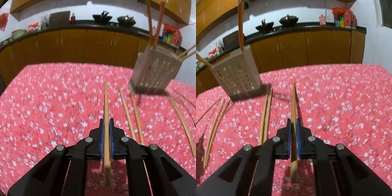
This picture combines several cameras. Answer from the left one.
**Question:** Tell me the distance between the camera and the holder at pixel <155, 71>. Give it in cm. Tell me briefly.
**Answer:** 20.8 centimetres.

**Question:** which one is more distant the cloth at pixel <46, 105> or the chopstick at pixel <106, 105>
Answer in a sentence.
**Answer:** The cloth is farther.

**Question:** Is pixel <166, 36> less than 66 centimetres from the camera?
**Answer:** no

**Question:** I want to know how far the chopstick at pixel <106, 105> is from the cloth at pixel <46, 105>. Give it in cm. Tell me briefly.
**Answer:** About 14.9 centimetres.

